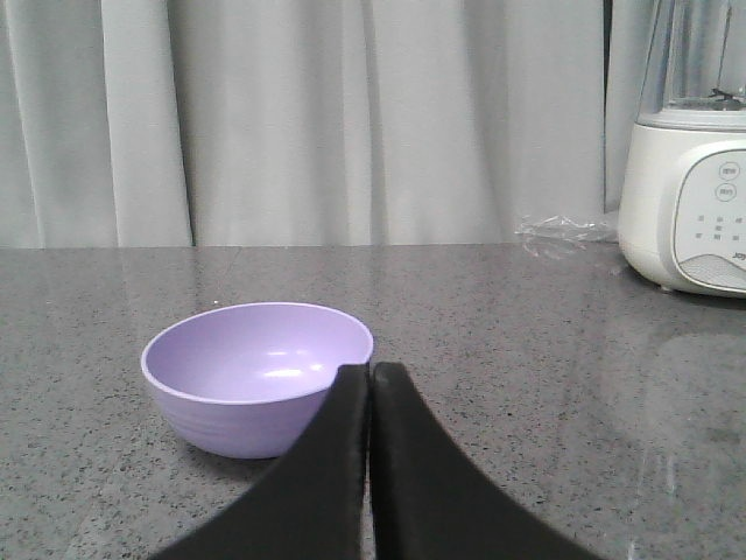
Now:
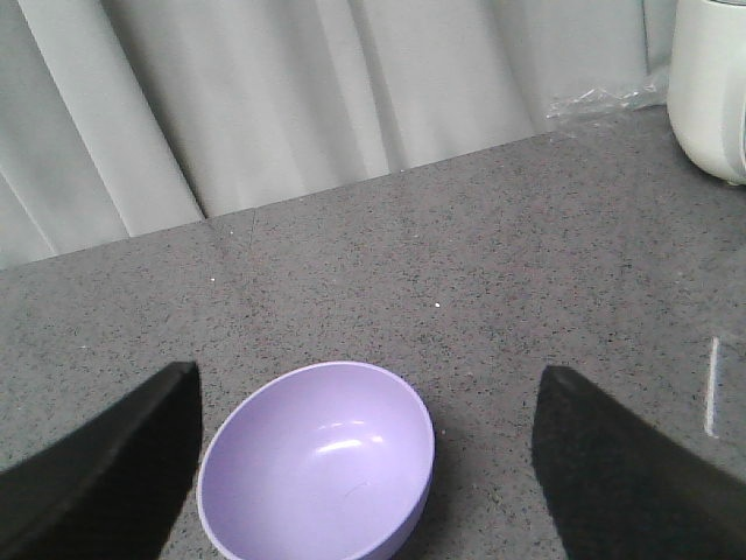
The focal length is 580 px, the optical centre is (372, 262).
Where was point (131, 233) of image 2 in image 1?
[120, 244]
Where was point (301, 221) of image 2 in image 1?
[282, 260]
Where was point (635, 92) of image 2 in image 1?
[592, 224]
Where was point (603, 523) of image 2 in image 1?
on the gripper
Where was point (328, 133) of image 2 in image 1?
[325, 197]
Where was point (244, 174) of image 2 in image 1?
[241, 216]
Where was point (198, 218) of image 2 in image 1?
[187, 244]
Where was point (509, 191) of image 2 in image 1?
[474, 269]
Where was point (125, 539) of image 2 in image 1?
on the gripper
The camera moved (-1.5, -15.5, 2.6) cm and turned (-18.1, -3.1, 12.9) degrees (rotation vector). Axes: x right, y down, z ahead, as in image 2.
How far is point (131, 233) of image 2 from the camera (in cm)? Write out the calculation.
In image 1: (120, 244)
Lens distortion: small
With the camera's turn undone = (120, 244) rotated by (18.1, 3.1, -12.9) degrees = (127, 113)
Shift in y = 113 - 233 = -120 px
Pixels from centre = 113 - 262 = -149 px
Depth = (focal length * move down - pixels from centre * move ahead) / shift = (580 * (-15.5) - (-149) * 2.6) / (-120) = (-8990 - (-387.4)) / (-120) = -8602.6 / (-120) = 71.7 cm
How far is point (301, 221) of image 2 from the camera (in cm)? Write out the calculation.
In image 1: (282, 260)
Lens distortion: small
With the camera's turn undone = (282, 260) rotated by (18.1, 3.1, -12.9) degrees = (291, 91)
Shift in y = 91 - 221 = -130 px
Pixels from centre = 91 - 262 = -171 px
Depth = (focal length * move down - pixels from centre * move ahead) / shift = (580 * (-15.5) - (-171) * 2.6) / (-130) = (-8990 - (-444.6)) / (-130) = -8545.4 / (-130) = 65.7 cm
